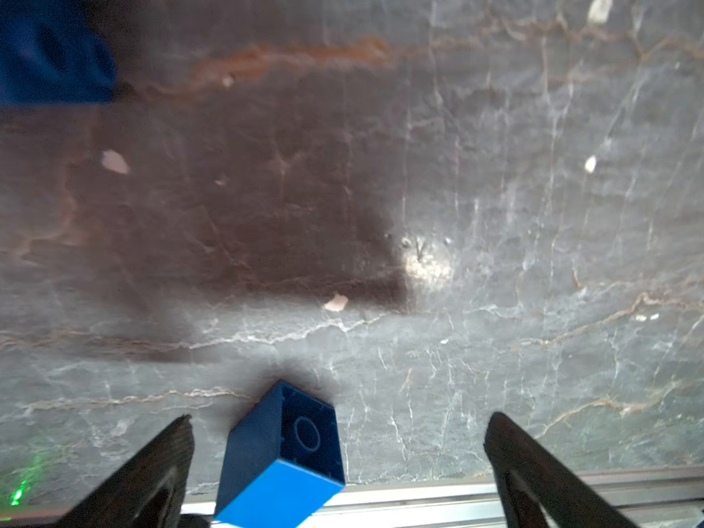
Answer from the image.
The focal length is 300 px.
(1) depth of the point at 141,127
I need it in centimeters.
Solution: It's roughly 7.7 centimeters from the lens.
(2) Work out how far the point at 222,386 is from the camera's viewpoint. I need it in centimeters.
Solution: It's roughly 12.1 centimeters from the lens.
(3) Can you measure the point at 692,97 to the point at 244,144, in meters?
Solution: Close to 0.149 meters.
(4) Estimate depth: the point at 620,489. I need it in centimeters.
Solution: The camera is 22.7 centimeters from the point at 620,489.
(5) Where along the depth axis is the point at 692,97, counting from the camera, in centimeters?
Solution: Close to 10.5 centimeters.
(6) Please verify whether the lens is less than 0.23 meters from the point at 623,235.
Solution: yes
